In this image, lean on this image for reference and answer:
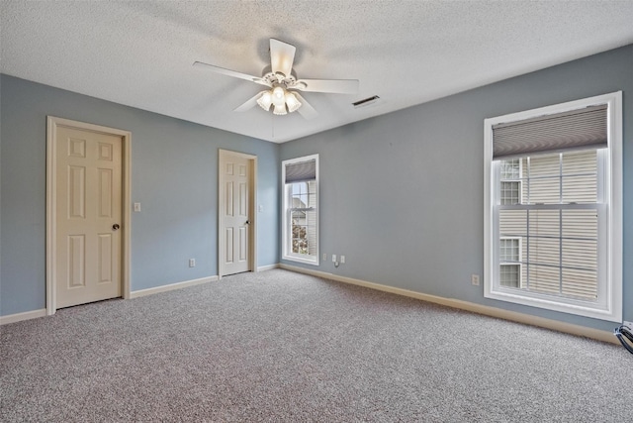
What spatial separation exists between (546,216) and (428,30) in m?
2.18

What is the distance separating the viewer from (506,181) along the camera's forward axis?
9.68 feet

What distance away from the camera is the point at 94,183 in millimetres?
3314

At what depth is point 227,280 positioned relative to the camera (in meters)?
4.31

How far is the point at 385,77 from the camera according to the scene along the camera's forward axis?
9.05 feet

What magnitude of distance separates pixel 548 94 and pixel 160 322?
4.45 metres

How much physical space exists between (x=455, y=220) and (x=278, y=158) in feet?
11.4

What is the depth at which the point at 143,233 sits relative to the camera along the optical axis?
3.62 metres

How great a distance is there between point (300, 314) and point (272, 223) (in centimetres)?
259

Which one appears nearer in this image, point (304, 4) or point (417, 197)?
point (304, 4)

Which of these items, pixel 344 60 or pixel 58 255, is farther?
pixel 58 255

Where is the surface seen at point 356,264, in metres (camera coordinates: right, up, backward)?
(0.62, -0.81, -4.14)

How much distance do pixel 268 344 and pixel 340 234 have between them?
2.36 m

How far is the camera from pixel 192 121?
4062mm

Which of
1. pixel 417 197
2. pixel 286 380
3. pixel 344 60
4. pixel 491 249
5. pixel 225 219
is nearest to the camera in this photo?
pixel 286 380

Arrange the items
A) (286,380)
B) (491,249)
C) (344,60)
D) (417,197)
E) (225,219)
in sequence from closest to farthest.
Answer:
(286,380)
(344,60)
(491,249)
(417,197)
(225,219)

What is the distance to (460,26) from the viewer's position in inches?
78.8

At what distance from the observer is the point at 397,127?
12.1 ft

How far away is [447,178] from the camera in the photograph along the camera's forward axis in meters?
3.24

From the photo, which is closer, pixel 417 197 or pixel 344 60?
pixel 344 60

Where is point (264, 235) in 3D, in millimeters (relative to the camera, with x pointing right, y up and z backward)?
(-991, -453, -5098)

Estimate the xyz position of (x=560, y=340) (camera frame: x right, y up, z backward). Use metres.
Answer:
(2.13, -1.12, -2.33)

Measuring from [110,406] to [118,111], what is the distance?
332cm
